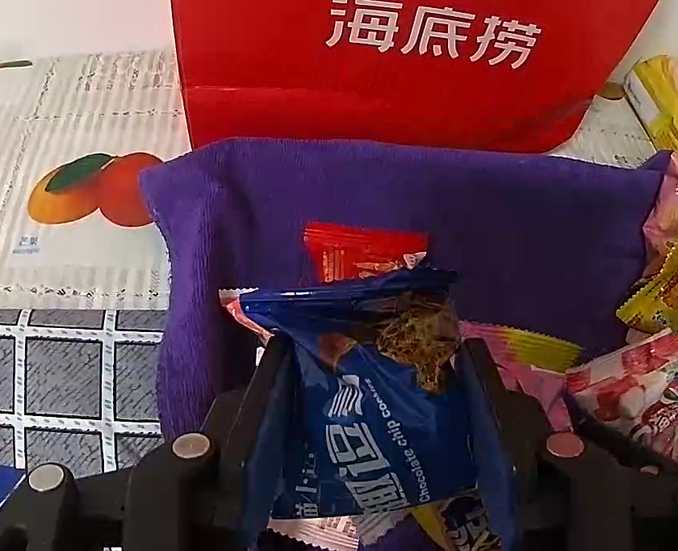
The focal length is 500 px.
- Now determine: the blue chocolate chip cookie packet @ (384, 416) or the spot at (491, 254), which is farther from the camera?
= spot at (491, 254)
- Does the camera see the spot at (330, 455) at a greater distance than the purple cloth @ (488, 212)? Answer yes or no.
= no
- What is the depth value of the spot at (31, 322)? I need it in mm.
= 192
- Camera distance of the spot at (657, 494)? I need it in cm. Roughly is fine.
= 6
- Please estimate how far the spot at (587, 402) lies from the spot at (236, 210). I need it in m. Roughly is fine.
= 0.16
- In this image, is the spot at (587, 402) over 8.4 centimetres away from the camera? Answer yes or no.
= yes
